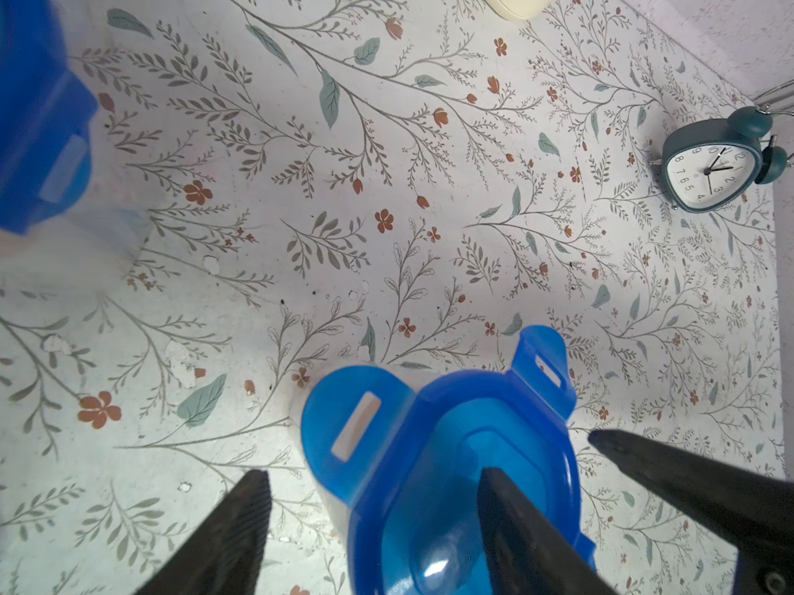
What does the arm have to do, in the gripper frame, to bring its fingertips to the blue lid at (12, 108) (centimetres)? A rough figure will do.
7 cm to the left; 9 cm up; 1 cm forward
